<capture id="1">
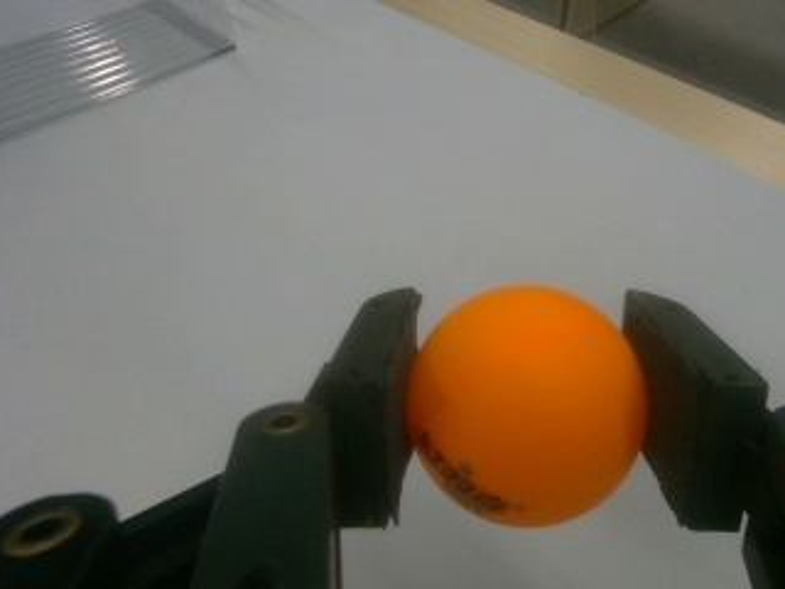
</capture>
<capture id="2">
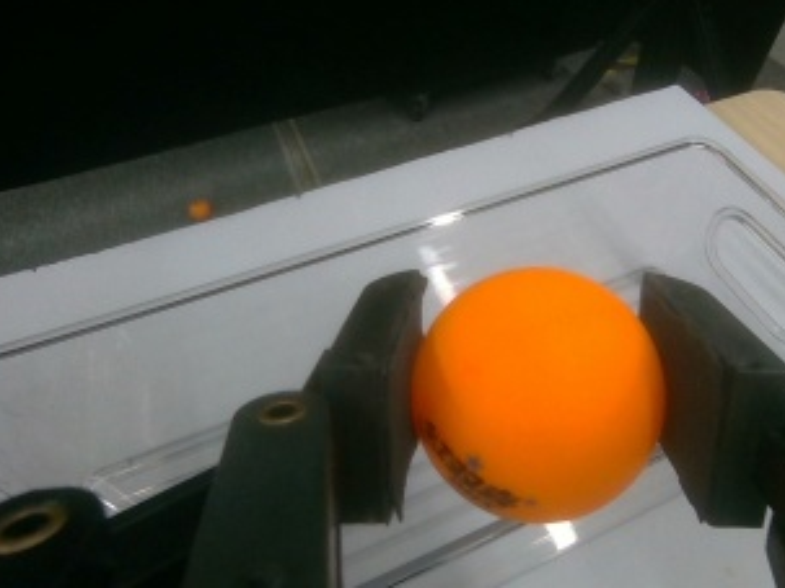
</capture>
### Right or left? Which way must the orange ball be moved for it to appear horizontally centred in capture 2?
left

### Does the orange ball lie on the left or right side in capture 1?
right

